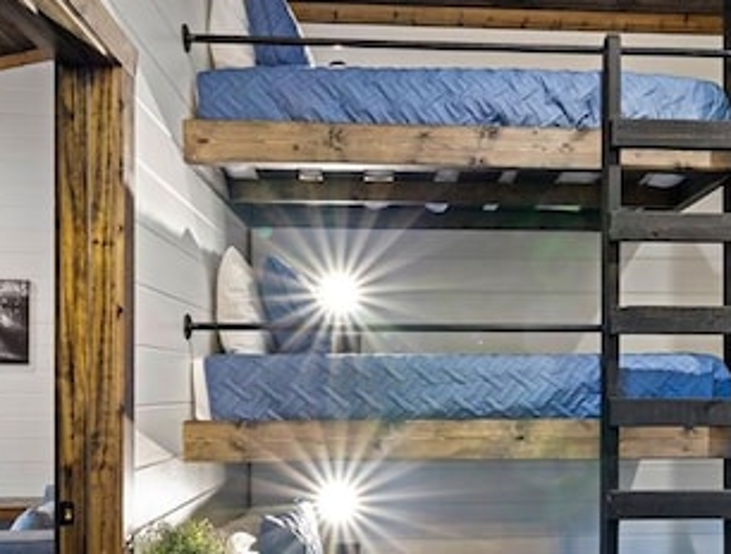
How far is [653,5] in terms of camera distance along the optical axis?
3.90 meters

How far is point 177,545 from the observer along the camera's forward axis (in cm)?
230

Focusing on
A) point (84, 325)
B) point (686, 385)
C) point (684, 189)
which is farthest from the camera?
point (684, 189)

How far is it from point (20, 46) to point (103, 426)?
10.4ft

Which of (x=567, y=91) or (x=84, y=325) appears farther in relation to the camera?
(x=567, y=91)

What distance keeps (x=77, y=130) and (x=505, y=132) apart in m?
1.41

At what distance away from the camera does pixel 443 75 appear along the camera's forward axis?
9.81 feet

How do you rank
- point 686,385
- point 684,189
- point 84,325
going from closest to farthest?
point 84,325, point 686,385, point 684,189

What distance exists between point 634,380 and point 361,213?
166 cm

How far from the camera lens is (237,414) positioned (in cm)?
285

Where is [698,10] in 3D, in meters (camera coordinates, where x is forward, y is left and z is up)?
(3.93, -1.66, 1.30)

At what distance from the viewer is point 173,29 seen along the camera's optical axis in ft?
9.54

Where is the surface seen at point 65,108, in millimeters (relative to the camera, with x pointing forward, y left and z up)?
(2268, 772, 425)

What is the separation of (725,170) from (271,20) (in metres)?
1.86

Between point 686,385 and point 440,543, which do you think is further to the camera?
point 440,543

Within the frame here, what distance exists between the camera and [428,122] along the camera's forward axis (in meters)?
2.93

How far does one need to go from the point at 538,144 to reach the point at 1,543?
2.26 m

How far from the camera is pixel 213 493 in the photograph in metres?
3.33

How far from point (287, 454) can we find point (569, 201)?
1.70 m

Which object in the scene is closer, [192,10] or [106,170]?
[106,170]

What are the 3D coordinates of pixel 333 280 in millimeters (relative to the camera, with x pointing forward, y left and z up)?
(3935, 142, -32)

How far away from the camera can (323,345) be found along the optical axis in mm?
3860

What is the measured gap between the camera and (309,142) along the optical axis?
2.95 metres
